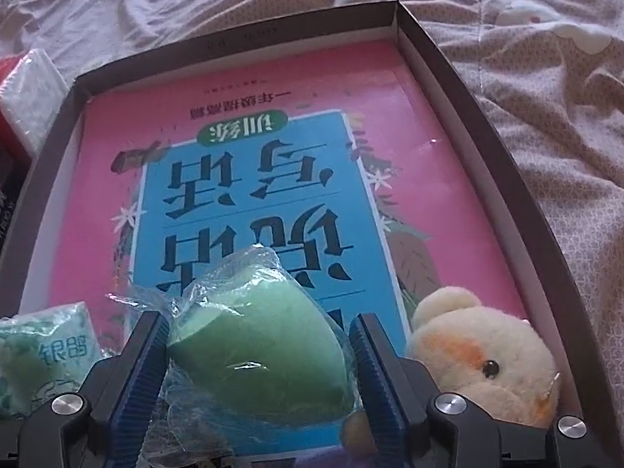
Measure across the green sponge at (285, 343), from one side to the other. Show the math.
Physical span ≈ 3.6 cm
Opposite edges: (219, 402), (322, 312)
Apparent span = √((322 - 219)² + (402 - 312)²) = 137 px
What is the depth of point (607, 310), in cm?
12.3
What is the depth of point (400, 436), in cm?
7.1
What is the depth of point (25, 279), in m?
0.185
